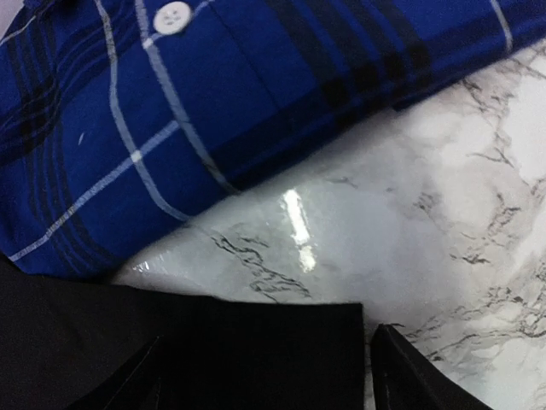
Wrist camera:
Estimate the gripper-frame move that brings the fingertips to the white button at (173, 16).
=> Measured from the fingertips in the end effector's frame, the white button at (173, 16) lies 3.1 centimeters to the left, 10.7 centimeters up and 3.6 centimeters forward.
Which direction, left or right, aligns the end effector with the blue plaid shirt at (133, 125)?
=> Left, judging by the image.
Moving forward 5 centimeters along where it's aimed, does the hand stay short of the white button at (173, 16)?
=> nope
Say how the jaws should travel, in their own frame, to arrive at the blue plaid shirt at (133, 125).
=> In gripper coordinates, the offset from the fingertips to the blue plaid shirt at (133, 125) is 4.3 centimeters to the left, 7.2 centimeters up and 2.6 centimeters forward.
